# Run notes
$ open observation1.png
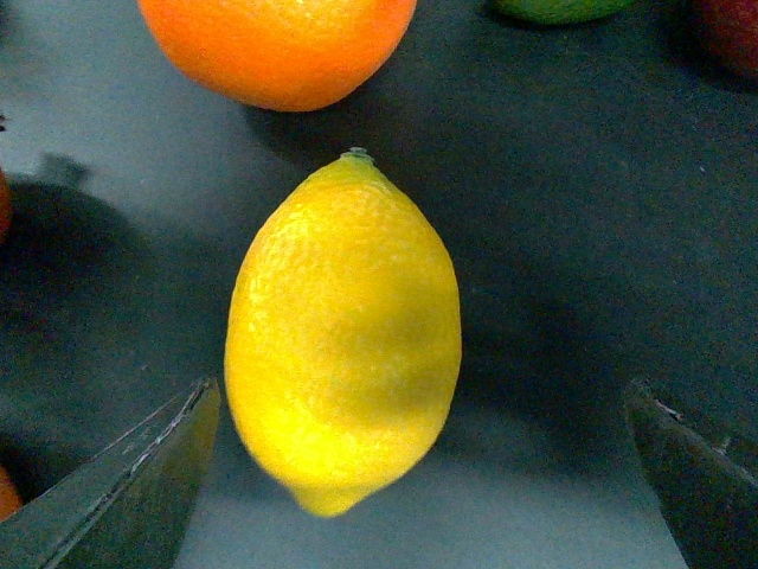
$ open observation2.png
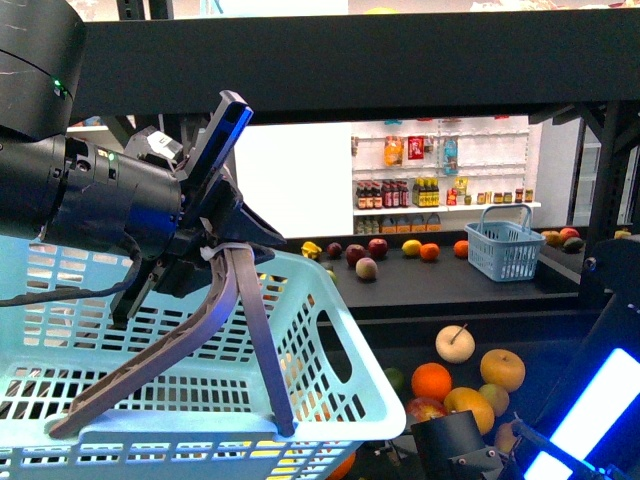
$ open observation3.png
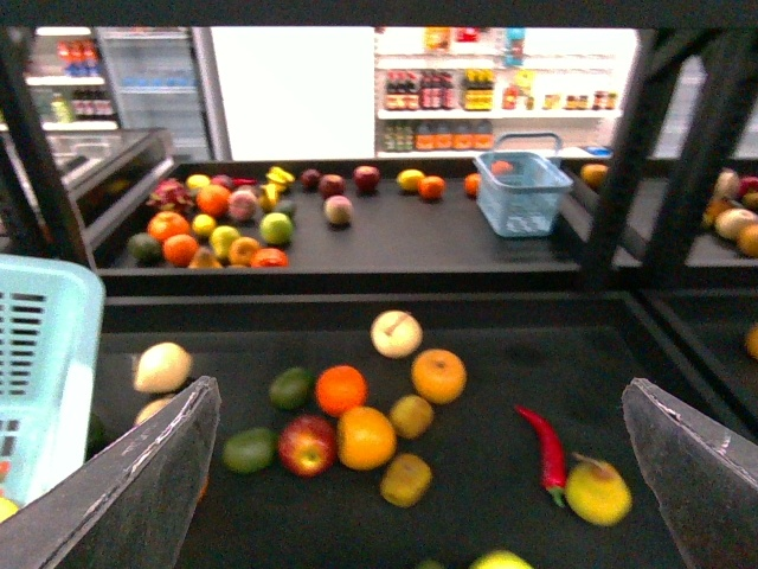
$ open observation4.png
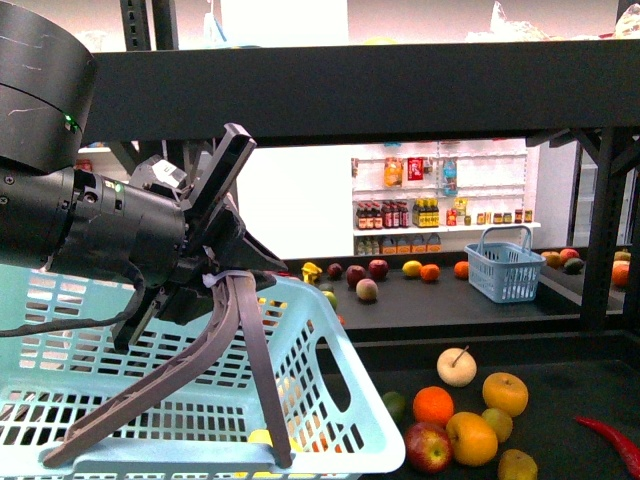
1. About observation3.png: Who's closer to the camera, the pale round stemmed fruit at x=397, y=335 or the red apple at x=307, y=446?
The red apple
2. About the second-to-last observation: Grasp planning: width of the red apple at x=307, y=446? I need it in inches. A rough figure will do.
3 inches
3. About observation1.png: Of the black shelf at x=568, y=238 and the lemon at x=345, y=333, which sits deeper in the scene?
The black shelf
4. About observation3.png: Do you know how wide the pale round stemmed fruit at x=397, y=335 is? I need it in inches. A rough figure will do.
4 inches
